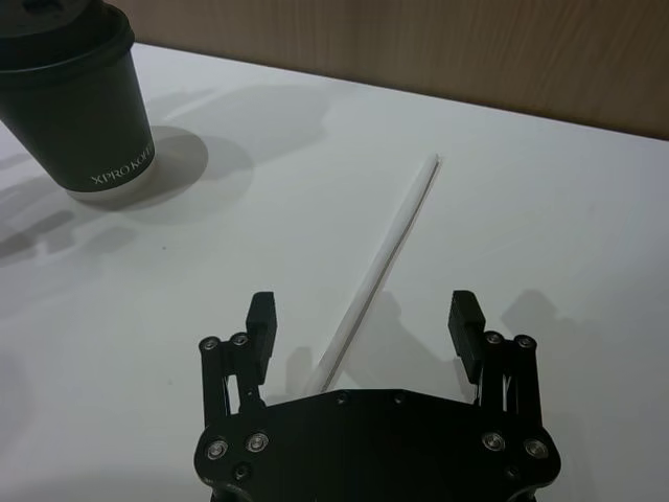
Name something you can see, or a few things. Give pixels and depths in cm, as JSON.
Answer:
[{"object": "straw", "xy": [392, 235], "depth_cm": 26.7}]

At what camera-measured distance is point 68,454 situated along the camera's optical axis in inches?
6.98

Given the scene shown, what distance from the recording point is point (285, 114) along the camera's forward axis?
1.114 feet

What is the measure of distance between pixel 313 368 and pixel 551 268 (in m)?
0.160

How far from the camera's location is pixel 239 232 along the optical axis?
262mm

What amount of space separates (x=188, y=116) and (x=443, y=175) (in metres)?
0.211

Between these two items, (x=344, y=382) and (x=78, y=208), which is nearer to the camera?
(x=344, y=382)

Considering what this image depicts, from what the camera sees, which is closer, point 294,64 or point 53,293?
point 53,293

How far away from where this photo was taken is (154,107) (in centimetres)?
34.5

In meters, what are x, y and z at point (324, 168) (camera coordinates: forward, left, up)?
(0.301, 0.009, 0.060)

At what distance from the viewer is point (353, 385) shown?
20.2cm

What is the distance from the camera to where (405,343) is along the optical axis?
0.714 feet

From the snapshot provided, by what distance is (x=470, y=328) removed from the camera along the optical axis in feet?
0.518

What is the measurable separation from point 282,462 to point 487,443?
0.053 metres

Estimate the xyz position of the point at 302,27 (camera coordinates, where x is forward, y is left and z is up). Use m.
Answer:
(0.345, 0.029, 0.189)

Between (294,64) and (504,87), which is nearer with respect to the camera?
(504,87)

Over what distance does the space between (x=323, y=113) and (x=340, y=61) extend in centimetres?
5.4

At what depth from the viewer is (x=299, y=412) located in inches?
4.55
